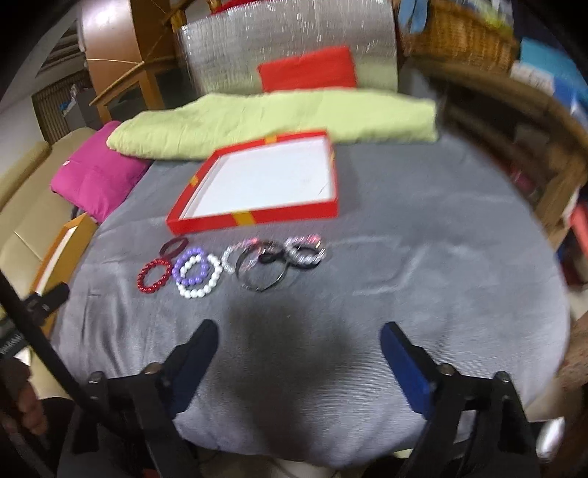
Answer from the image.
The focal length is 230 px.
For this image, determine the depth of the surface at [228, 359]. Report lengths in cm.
20
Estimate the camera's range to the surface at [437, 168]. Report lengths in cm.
39
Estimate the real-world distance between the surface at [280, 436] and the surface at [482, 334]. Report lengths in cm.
22
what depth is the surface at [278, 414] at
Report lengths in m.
0.16
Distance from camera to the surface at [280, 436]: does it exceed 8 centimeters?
Yep.
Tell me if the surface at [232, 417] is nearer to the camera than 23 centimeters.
Yep.
